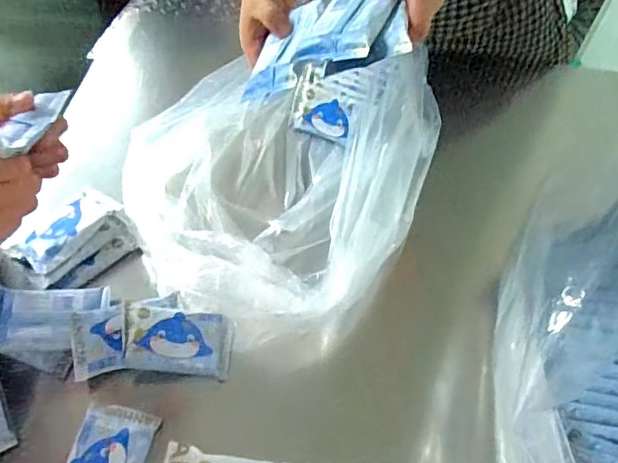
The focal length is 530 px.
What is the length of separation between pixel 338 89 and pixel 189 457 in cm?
66.6

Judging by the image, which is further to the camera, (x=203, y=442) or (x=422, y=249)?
(x=422, y=249)

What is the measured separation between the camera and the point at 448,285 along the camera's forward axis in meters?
1.454

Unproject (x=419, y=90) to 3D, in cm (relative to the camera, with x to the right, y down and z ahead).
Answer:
(17.1, -21.9, 82.5)

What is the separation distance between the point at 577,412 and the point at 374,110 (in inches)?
18.99

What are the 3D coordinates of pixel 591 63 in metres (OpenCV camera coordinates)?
(0.897, -0.535, 1.679)

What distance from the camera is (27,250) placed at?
70.3 centimetres

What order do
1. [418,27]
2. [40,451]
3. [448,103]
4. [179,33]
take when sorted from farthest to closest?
[179,33] → [448,103] → [40,451] → [418,27]

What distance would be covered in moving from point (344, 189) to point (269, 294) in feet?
0.589

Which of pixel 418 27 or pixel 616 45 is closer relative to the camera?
pixel 418 27

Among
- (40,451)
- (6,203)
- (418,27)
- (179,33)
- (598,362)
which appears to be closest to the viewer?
(6,203)

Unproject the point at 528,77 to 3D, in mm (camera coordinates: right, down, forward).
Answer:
(431, -304, 1043)

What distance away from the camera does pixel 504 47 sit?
96.1cm

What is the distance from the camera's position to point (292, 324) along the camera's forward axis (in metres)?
0.642

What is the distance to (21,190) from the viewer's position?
1.266 feet

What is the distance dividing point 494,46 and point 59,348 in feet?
2.794

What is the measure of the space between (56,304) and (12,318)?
0.171ft

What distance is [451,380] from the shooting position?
0.795 meters

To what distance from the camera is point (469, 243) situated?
4.554 ft

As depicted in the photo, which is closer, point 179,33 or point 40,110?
point 40,110

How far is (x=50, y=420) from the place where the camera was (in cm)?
83.7

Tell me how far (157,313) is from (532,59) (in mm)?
817

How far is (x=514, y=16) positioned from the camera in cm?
90.2
